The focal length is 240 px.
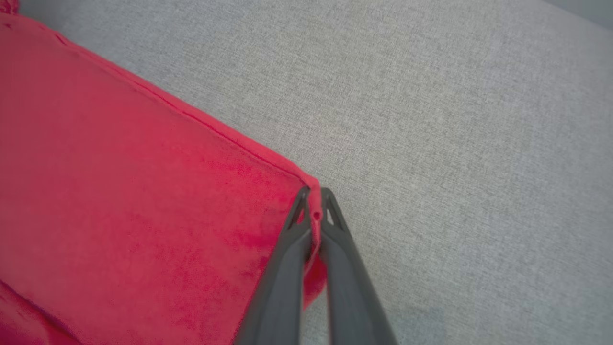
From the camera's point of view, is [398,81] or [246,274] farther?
[398,81]

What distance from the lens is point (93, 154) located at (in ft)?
0.51

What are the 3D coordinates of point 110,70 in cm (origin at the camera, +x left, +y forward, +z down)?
(14.2, 16.7, -7.5)

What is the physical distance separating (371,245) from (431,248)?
38 mm

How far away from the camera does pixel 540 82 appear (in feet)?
0.57

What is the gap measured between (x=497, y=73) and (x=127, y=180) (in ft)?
0.91

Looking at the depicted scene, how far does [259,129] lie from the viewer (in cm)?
16.3

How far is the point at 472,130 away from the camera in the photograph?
0.538 feet

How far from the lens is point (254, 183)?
151 mm

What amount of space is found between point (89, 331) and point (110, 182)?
9.3 centimetres

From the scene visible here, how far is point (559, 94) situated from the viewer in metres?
0.17

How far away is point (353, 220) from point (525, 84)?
17.2 centimetres

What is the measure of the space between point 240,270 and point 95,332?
99 millimetres

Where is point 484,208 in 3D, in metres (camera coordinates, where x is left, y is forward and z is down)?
(-0.119, 0.153, 0.024)

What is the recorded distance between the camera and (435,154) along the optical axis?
0.16m

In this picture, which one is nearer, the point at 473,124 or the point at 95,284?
the point at 95,284

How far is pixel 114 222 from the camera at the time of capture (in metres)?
0.15

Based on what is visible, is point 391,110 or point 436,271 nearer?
point 436,271

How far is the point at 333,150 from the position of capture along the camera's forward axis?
0.526ft

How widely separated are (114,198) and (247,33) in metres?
0.15

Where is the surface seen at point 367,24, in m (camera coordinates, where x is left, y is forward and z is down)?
(-0.049, 0.184, -0.118)
